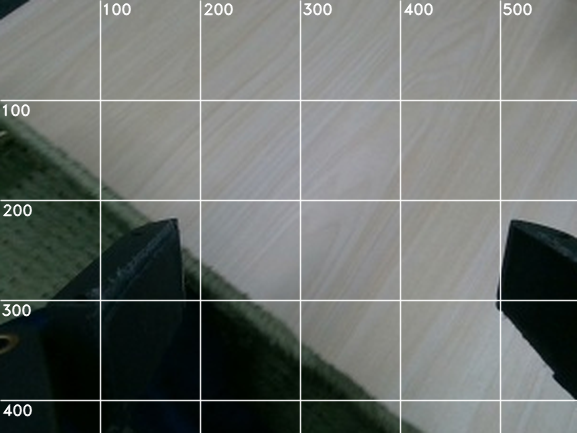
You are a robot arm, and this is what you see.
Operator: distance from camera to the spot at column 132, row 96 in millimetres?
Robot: It's 341 millimeters away.
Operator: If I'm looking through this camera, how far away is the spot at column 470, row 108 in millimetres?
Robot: Looks like 323 millimeters.
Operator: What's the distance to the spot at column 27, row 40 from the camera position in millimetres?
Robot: Roughly 373 millimeters.
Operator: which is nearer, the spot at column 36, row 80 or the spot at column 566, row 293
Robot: I'd say the spot at column 566, row 293.
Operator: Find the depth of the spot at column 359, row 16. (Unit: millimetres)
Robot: 373 millimeters, roughly.
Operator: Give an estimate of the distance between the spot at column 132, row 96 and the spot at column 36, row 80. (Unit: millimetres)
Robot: I'd say 85 millimeters.
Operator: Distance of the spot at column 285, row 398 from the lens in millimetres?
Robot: It's 235 millimeters away.
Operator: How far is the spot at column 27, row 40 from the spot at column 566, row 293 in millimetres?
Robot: 445 millimeters or so.
